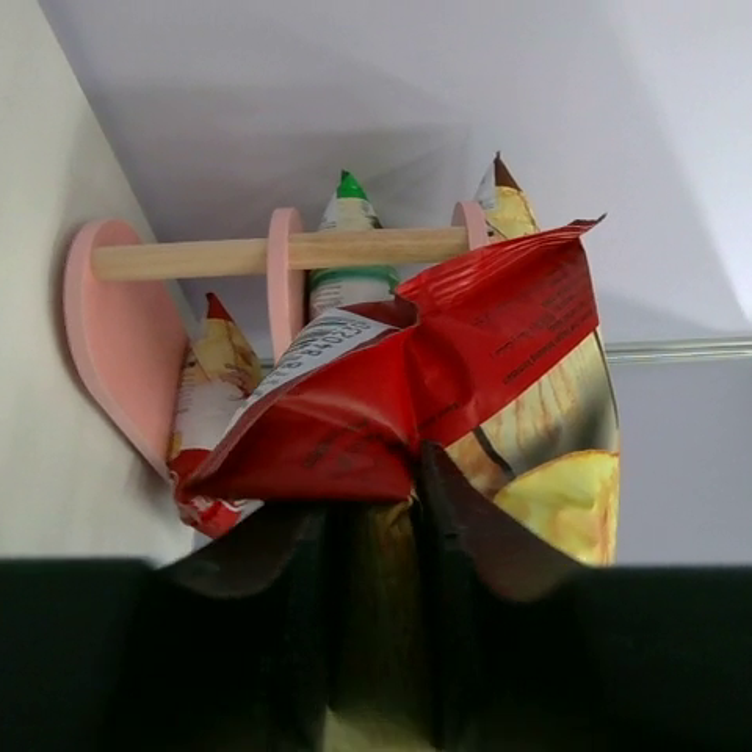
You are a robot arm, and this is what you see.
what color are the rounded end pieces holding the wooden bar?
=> they're light pink.
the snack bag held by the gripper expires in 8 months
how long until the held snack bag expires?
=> 8 months
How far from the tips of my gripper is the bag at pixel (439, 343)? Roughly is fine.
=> Approx. 32 mm
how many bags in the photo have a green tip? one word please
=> one
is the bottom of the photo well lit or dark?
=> the bottom of the photo is very dark, with little detail showing.
